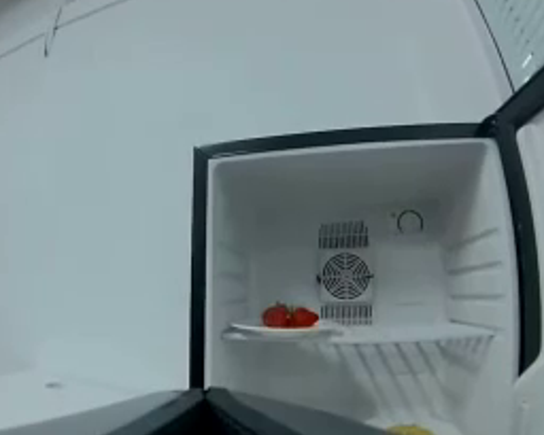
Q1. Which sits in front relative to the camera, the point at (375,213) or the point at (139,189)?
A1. The point at (375,213)

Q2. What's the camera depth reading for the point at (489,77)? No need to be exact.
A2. 503 mm

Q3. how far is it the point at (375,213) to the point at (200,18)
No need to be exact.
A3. 852 mm

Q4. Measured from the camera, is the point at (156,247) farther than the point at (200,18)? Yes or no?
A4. No

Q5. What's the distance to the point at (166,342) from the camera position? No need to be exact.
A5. 743 mm

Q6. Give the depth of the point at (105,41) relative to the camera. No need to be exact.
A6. 1024 mm

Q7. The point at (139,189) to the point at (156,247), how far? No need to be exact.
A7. 179 mm

